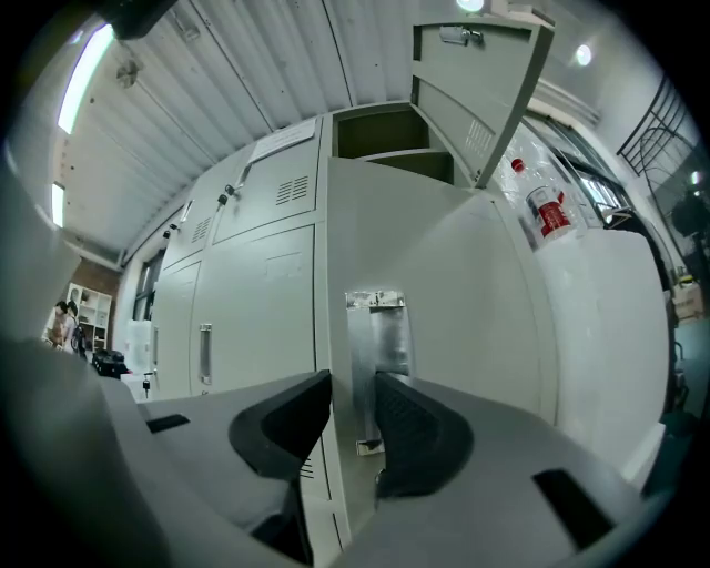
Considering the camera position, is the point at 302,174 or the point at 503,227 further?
the point at 302,174

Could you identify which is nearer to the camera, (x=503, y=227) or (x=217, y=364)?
(x=503, y=227)

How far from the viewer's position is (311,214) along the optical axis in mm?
261

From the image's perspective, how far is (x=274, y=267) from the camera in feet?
0.813

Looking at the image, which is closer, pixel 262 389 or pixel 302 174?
pixel 262 389

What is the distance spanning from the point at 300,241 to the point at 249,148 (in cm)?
50.7

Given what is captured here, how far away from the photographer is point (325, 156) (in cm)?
30.2

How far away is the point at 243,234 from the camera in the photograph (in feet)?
0.940

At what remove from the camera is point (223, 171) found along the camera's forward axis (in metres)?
0.406

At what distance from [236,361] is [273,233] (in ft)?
0.720

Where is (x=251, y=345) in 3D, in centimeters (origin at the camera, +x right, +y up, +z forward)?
(-15.3, -8.5, 22.1)

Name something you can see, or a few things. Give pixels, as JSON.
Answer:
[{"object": "metal latch plate", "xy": [377, 332]}]

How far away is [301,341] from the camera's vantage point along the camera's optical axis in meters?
0.209

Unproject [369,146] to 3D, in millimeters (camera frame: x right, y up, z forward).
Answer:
(56, 500, 488)

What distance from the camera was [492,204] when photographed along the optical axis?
0.203 meters

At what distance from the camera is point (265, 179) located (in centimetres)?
32.5

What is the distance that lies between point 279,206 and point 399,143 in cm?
50.6

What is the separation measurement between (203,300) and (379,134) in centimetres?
68.8
